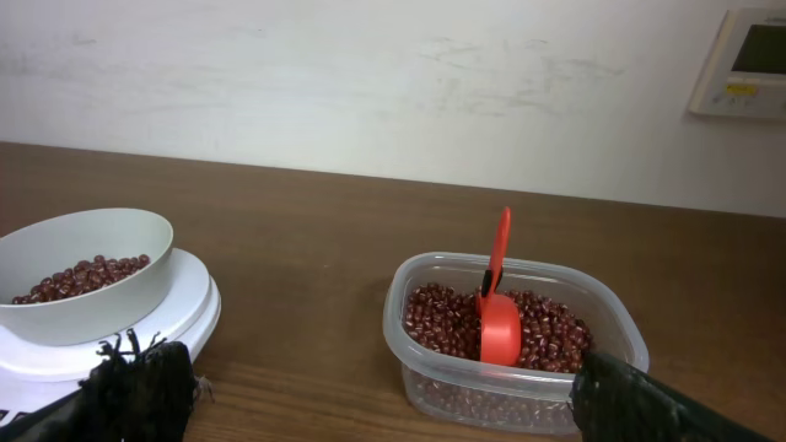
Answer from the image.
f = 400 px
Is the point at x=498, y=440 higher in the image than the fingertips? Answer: nope
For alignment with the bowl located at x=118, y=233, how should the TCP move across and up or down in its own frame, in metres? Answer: left 0.227 metres, down 0.076 metres
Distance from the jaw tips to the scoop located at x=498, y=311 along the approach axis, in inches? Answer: about 6.0 inches
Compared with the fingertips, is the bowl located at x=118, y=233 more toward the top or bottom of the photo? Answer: top
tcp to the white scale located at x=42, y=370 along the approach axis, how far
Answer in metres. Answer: about 0.111 metres
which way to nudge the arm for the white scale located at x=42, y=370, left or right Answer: left
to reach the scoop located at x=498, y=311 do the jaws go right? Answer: yep
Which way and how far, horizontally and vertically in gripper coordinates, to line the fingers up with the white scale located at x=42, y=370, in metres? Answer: left 0.216 metres, down 0.115 metres
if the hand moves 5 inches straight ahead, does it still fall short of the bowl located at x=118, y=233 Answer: yep
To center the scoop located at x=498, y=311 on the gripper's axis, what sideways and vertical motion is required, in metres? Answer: right 0.073 metres, down 0.099 metres
